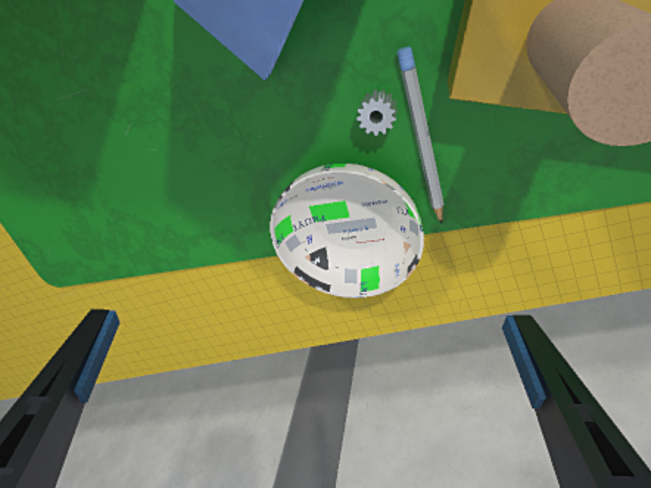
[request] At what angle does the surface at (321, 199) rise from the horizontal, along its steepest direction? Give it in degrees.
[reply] 1°.
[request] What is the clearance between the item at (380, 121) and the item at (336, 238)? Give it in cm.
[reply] 1.9 centimeters.
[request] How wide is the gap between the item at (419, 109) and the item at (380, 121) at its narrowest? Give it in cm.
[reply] 0.6 centimeters.
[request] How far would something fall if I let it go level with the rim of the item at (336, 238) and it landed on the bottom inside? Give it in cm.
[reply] 2.6 centimeters.
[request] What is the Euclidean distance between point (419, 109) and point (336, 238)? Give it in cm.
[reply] 10.2 centimeters.
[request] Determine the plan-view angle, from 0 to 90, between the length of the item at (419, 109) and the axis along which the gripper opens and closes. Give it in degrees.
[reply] 71°.
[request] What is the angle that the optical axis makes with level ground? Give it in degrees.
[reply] 52°.
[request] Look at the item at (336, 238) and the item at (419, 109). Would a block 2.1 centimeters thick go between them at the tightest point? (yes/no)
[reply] No.
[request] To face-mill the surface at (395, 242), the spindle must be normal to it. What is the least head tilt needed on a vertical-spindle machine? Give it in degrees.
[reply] 36°.
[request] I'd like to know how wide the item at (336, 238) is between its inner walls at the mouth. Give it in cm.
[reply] 8.7 centimeters.
